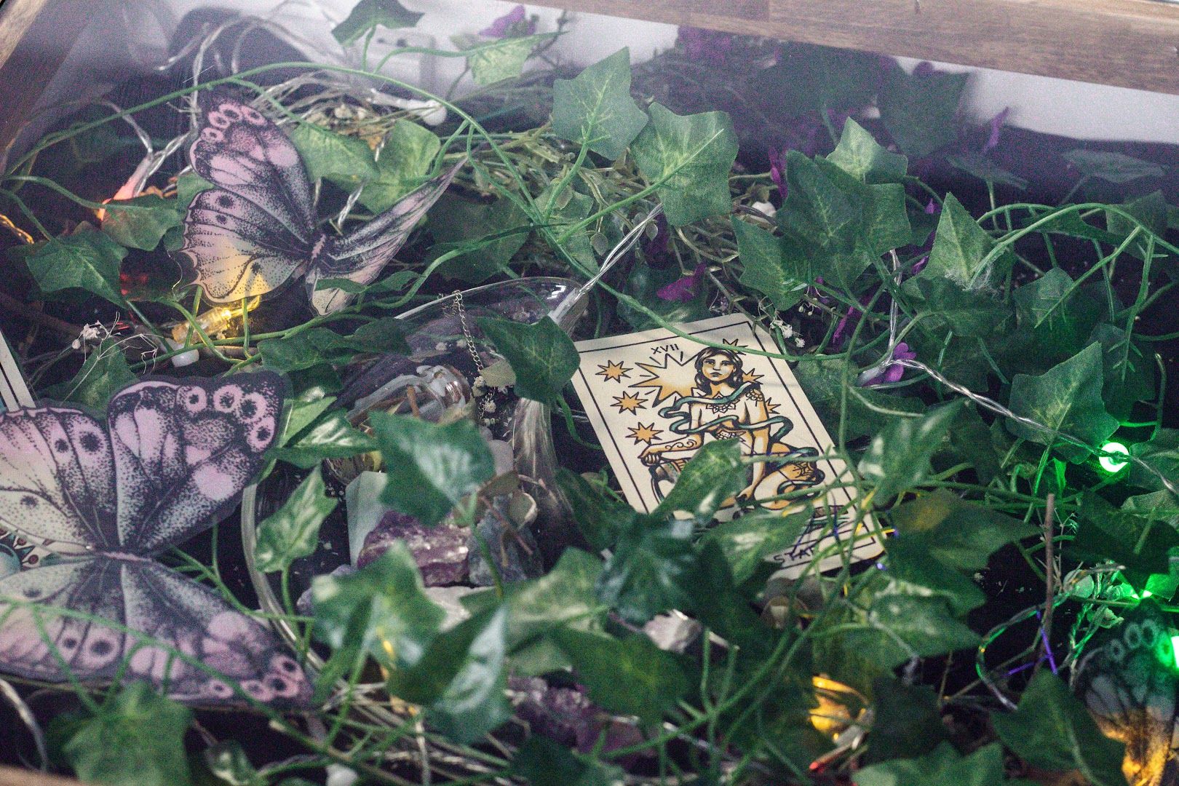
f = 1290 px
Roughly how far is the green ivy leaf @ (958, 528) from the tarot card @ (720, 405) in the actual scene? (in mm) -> 135mm
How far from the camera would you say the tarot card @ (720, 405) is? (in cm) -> 53.4cm
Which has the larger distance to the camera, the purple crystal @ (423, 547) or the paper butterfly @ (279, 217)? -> the paper butterfly
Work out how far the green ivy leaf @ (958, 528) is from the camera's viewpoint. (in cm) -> 42.4cm
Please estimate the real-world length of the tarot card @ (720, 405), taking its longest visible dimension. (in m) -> 0.147m
